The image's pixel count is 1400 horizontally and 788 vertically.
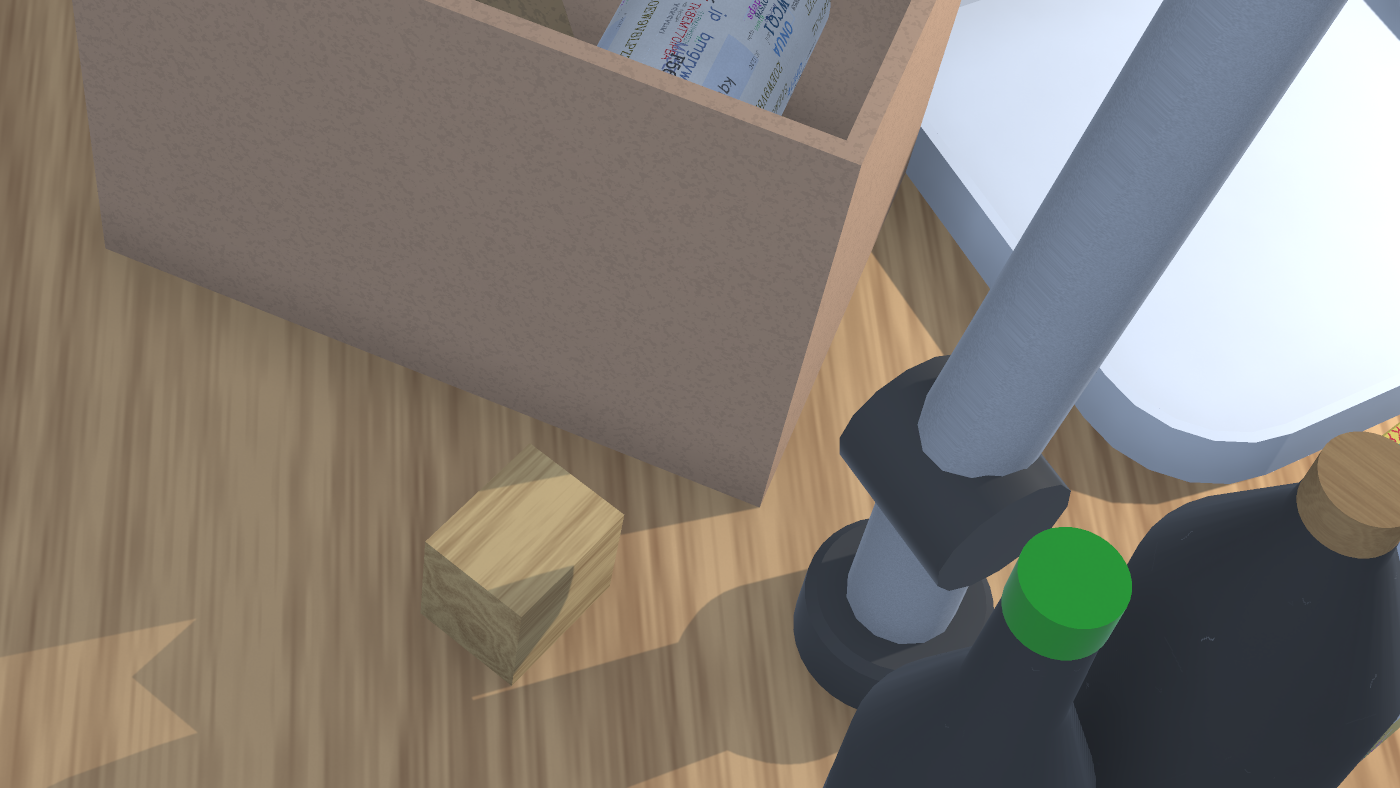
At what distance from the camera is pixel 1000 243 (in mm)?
995

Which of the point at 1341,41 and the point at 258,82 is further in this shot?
the point at 1341,41

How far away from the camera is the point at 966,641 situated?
0.872 meters

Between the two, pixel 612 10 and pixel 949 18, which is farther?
pixel 612 10

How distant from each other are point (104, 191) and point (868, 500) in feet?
1.117

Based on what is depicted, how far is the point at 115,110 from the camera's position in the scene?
34.84 inches

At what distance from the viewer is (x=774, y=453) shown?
35.49 inches

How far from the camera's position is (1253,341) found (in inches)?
39.99

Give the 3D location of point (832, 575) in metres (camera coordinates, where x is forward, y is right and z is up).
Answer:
(0.880, 0.052, -0.071)

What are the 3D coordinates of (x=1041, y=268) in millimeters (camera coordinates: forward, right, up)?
(712, 107, 39)

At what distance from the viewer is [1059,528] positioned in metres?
0.586

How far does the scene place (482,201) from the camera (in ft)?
2.771

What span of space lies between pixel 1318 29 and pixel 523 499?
0.358m

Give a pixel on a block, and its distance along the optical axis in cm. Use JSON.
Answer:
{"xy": [520, 563], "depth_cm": 84.1}

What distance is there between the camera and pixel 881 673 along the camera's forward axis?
0.861 meters

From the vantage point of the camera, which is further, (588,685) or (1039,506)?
(588,685)

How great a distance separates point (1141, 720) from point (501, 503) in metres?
0.288

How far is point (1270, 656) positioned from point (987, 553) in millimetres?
183
